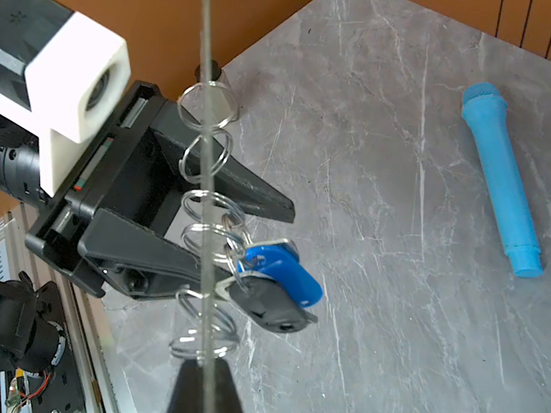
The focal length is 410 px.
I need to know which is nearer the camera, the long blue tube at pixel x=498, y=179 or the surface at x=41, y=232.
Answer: the surface at x=41, y=232
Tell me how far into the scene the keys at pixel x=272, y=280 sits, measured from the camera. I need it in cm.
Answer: ~17.7 centimetres
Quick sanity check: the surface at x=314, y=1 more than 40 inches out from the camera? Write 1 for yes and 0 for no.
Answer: 0
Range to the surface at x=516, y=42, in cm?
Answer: ~63.9 centimetres
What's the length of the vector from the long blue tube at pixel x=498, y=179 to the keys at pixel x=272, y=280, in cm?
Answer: ~43.4 centimetres
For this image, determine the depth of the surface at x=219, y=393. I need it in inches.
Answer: ~3.3 inches
